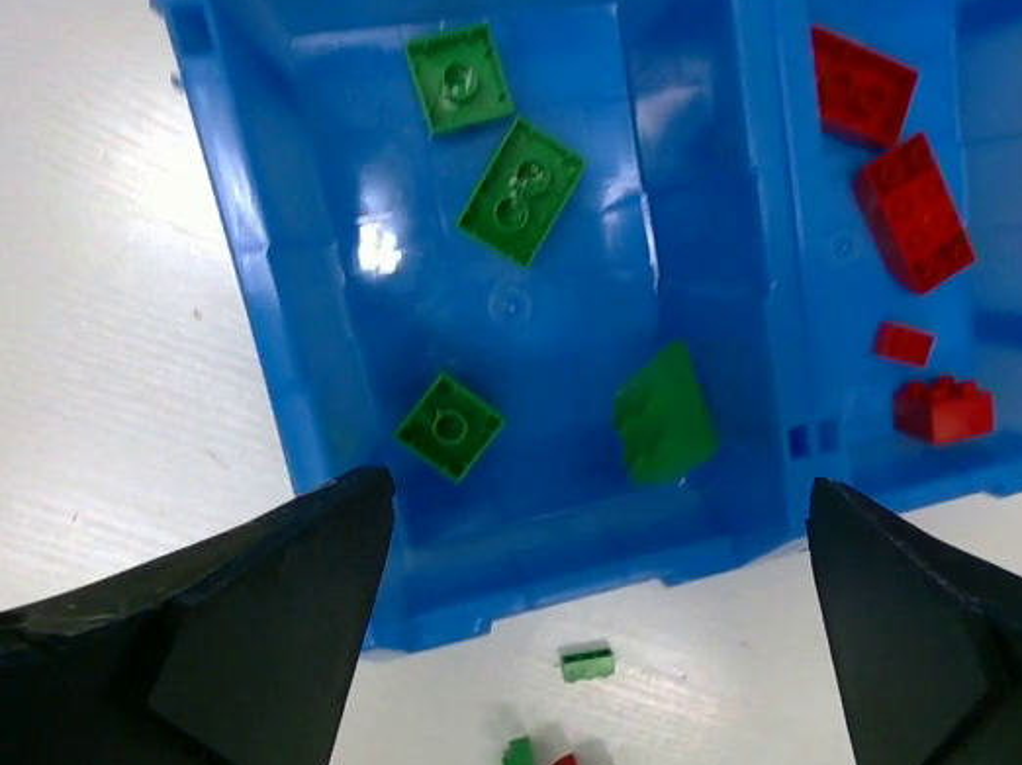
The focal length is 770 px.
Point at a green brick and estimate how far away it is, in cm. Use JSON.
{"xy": [459, 75], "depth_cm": 27.8}
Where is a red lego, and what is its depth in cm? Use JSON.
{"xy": [903, 192], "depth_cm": 32.8}
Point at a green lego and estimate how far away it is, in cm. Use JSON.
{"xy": [533, 175], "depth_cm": 29.2}
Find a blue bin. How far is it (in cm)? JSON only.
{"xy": [654, 45], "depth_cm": 27.1}
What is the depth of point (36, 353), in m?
0.281
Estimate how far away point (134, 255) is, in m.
0.282
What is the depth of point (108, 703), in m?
0.070
